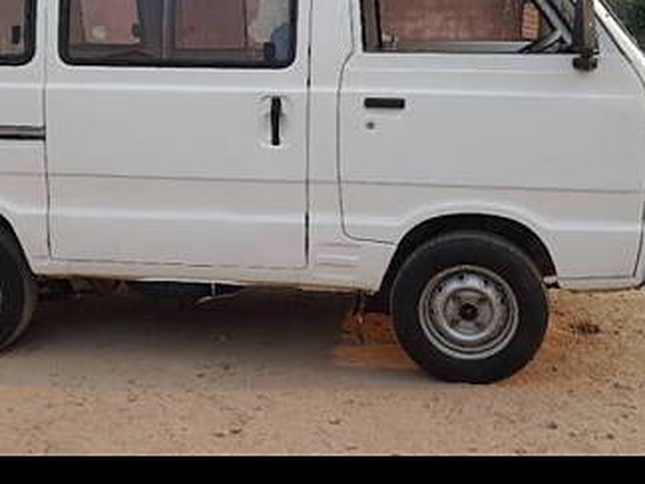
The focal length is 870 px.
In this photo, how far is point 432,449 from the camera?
3.74 meters

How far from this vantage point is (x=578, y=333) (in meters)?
5.05

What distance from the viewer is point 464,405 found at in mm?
4145

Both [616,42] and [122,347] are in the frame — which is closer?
[616,42]

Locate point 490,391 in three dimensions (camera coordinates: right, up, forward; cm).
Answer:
(81, -72, 429)

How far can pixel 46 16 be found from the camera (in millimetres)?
4227

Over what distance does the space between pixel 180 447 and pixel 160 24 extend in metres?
1.99

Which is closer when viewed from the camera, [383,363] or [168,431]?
[168,431]

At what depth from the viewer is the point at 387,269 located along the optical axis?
4320mm

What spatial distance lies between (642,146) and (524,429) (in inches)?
54.6

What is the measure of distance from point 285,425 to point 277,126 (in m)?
1.38

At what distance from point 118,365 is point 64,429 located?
0.73 meters

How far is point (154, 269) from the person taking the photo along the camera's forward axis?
4.44 meters

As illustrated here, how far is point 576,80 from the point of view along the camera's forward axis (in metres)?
4.01

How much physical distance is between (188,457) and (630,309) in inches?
121

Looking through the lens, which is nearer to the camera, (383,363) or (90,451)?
(90,451)

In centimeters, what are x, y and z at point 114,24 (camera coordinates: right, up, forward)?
(-104, 109, 427)

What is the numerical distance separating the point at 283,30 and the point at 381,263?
1.23 meters

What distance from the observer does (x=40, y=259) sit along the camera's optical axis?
4.48 metres

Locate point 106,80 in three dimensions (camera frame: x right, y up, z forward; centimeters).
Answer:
(-106, 79, 421)

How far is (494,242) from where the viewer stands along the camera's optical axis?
4.19 meters
